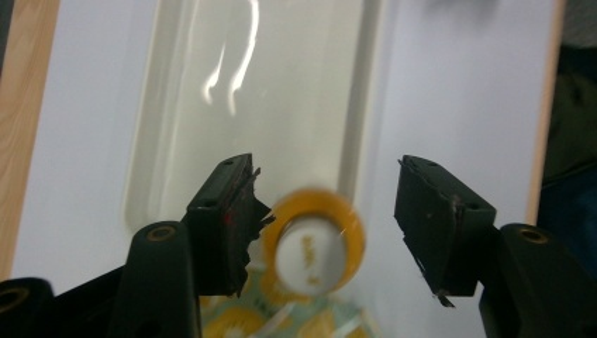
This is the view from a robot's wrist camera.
1. For this image, determine the depth of the bottle near (320,244). [millimeters]
129
2. Tell me how far it is between the spot at (492,261) and the bottle near (320,244). [millimeters]
70
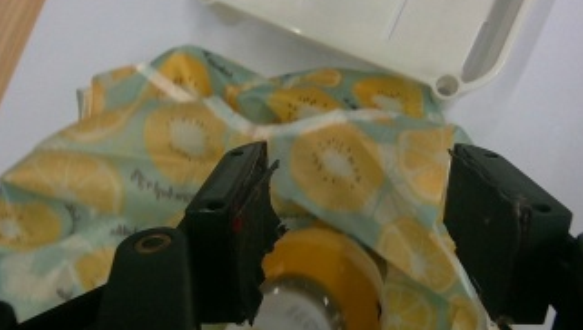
3. For this image, determine the depth of the tray near (447,82). [millimeters]
220
4. Tell me how far it is between the spot at (177,155) and the bag near (164,135). [millimeters]
12
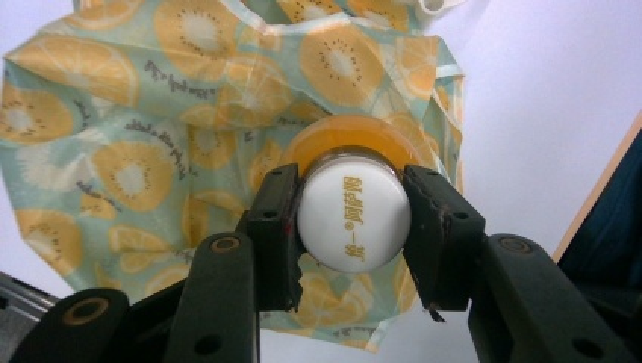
5. For this image, determine the depth of the cloth near (127,129). [millimeters]
189
6. Tell me how far it is between the white cap near (352,198) and the cloth near (127,129). [millimeters]
159
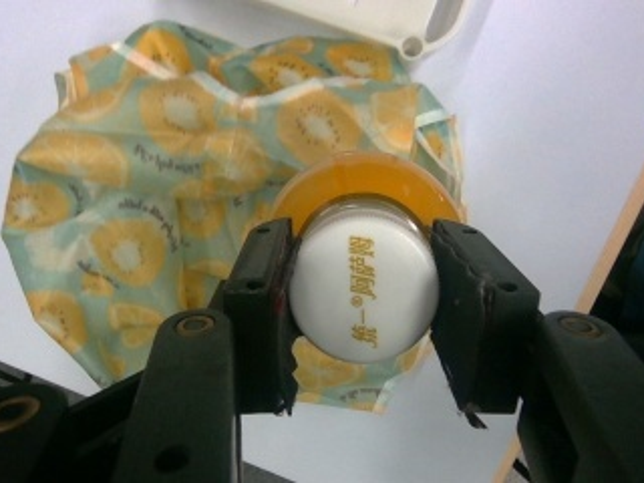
7. For this image, determine the depth of the orange bottle near (365,284). [millimeters]
91
8. Tell me how far it is between the spot at (552,335) and the orange bottle near (365,284). [millimeters]
36
